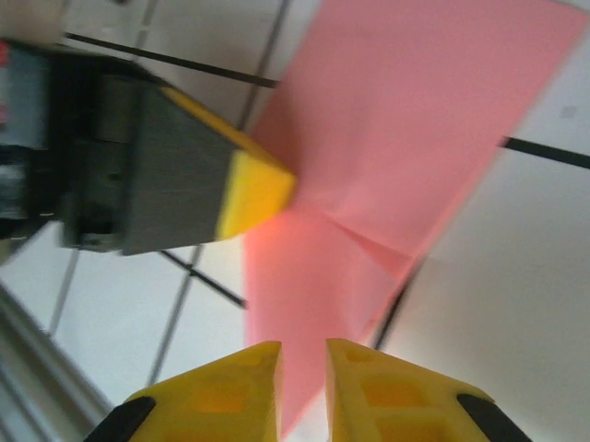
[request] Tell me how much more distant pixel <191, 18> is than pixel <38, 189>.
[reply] 10 cm.
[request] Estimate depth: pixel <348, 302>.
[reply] 14 cm.
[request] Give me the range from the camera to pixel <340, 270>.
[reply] 15 cm.
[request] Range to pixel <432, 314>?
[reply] 13 cm.
